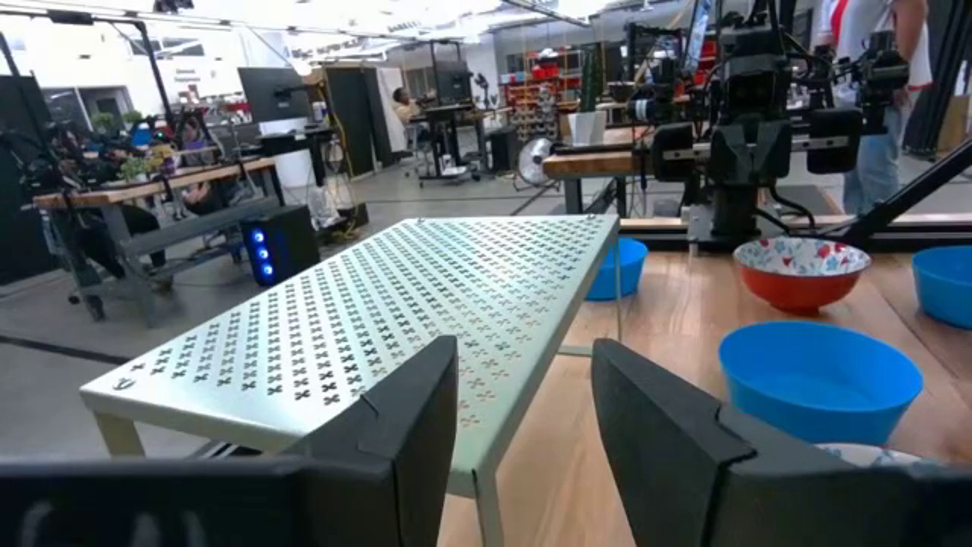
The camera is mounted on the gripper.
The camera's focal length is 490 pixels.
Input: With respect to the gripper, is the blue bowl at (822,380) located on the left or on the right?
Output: Right.
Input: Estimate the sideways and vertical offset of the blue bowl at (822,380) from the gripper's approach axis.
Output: Right: 25.7 cm, then down: 15.5 cm.
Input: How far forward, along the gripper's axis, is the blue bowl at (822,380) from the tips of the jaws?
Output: Approx. 24.4 cm.
